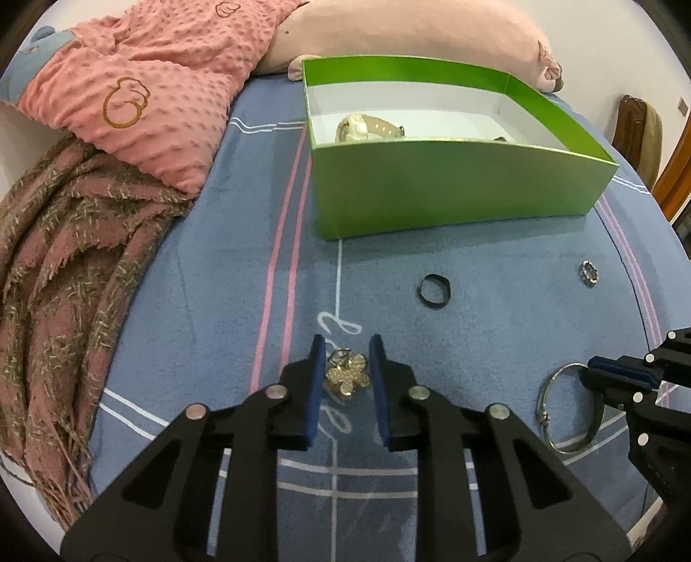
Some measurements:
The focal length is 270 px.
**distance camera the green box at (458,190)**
147 millimetres

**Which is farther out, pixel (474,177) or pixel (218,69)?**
pixel (218,69)

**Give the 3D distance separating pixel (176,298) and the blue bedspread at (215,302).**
34 millimetres

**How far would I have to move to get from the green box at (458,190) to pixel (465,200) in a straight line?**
12 millimetres

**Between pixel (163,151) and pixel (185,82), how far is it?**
112 millimetres

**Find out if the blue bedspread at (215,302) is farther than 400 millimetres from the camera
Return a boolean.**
false

